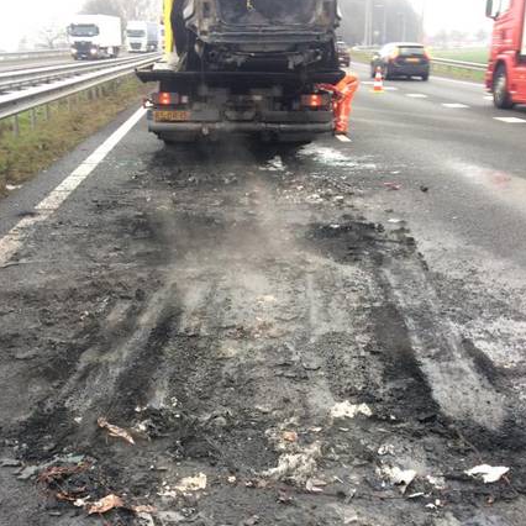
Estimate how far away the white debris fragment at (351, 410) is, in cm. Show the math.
Edges: (329, 409), (372, 410)
Real size ≈ 18.5 cm
Size in the image = √((372 − 329)² + (410 − 409)²) = 43 px
Focal length ≈ 740 px
Depth = focal length × real size ÷ size in the image = 740 × 18.5 ÷ 43 = 318.4 cm
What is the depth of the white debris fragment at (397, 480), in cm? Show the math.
Edges: (382, 465), (410, 484)
Real size ≈ 12.9 cm
Size in the image = √((410 − 382)² + (484 − 465)²) = 34 px
Depth = focal length × real size ÷ size in the image = 740 × 12.9 ÷ 34 = 280.8 cm
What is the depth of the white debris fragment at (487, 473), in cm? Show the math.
Edges: (464, 471), (504, 475)
Real size ≈ 15.2 cm
Size in the image = √((504 − 464)² + (475 − 471)²) = 40 px
Depth = focal length × real size ÷ size in the image = 740 × 15.2 ÷ 40 = 281.2 cm
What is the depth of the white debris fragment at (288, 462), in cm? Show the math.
Edges: (261, 475), (321, 454)
Real size ≈ 24.5 cm
Size in the image = √((321 − 261)² + (475 − 454)²) = 64 px
Depth = focal length × real size ÷ size in the image = 740 × 24.5 ÷ 64 = 283.3 cm
